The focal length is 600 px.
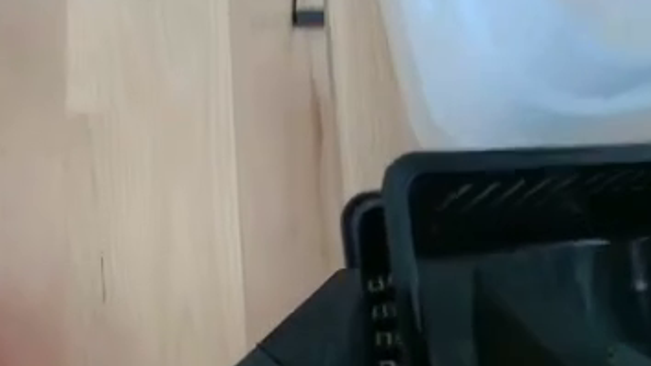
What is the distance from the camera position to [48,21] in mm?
370

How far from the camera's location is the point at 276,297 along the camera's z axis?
0.339 metres

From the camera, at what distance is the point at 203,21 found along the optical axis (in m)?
0.381

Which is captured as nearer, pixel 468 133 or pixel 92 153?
pixel 468 133

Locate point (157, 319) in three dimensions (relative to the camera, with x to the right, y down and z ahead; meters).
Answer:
(-0.091, 0.075, 0.331)

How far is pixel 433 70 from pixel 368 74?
29 millimetres

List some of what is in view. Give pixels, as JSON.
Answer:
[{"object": "black basket", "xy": [644, 313]}]

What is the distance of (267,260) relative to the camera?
1.131ft

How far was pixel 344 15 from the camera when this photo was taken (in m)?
0.230

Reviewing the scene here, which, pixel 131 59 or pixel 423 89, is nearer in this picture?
pixel 423 89

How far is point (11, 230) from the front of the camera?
0.336 meters

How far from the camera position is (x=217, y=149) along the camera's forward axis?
35.9 cm

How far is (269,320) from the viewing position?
0.335 m

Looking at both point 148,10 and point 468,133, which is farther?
point 148,10

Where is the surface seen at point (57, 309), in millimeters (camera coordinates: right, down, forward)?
(-143, 68, 327)

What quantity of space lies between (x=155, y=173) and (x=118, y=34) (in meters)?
0.091

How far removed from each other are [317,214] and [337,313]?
0.890 ft

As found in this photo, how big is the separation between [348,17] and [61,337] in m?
0.228
